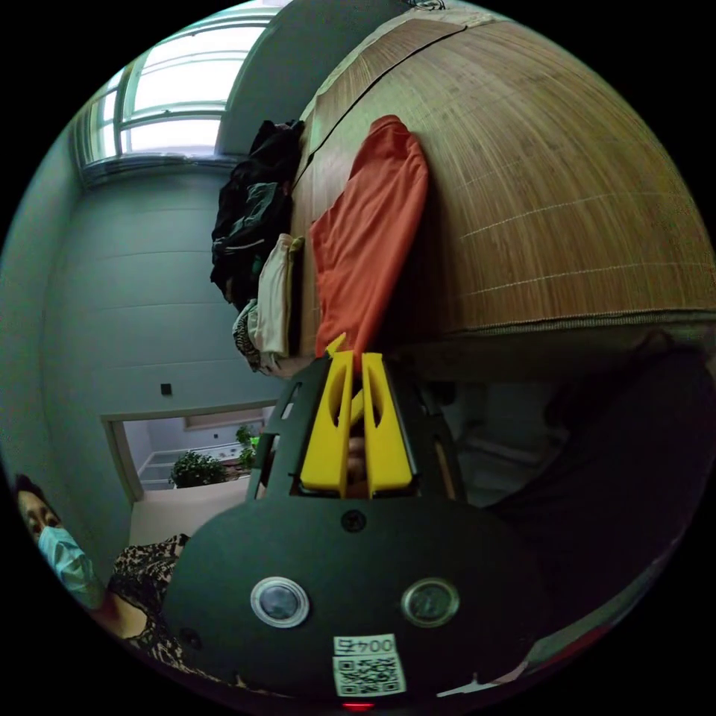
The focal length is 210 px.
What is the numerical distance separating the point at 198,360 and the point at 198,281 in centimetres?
95.5

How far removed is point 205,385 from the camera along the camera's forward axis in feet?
6.773

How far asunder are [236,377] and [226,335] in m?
0.519

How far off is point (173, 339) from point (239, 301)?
4.659ft

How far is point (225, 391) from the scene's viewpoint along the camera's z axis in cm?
220.5

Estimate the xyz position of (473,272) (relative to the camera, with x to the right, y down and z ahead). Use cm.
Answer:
(15.0, -11.7, 23.2)

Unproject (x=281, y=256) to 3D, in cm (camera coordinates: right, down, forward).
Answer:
(-29.3, -41.1, 71.5)

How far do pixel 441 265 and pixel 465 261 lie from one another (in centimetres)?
3.8

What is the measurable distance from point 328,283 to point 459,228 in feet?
1.150

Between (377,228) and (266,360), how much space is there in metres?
1.091

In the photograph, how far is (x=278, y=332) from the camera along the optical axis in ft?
2.528

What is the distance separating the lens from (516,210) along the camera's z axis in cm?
16.7

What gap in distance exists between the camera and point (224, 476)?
2955 mm

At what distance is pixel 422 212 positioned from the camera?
27.7 cm

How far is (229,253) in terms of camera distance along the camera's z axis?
1069 millimetres

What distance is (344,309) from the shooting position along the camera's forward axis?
0.453 m

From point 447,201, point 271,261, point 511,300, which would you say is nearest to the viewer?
point 511,300

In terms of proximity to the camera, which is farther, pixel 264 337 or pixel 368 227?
pixel 264 337

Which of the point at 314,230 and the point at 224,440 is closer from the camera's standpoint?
the point at 314,230

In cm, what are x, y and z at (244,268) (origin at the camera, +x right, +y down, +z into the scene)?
(-70.5, -58.5, 111.3)

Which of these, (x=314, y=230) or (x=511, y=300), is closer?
(x=511, y=300)

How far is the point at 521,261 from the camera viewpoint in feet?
0.584

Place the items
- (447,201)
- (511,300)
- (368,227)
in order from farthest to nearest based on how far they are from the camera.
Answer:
(368,227), (447,201), (511,300)
